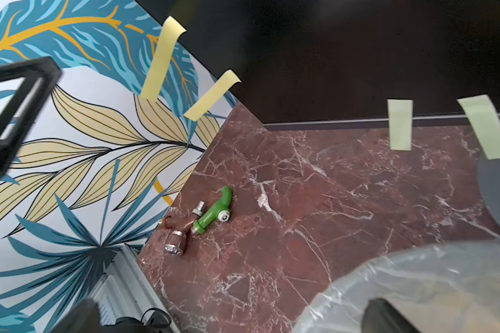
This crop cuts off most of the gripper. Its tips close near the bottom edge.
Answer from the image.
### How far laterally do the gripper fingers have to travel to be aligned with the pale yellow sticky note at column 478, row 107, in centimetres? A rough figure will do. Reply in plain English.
Compared with the fingertips, the pale yellow sticky note at column 478, row 107 sits off to the side by 20 cm to the right.

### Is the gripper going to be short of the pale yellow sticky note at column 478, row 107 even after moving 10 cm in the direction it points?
yes

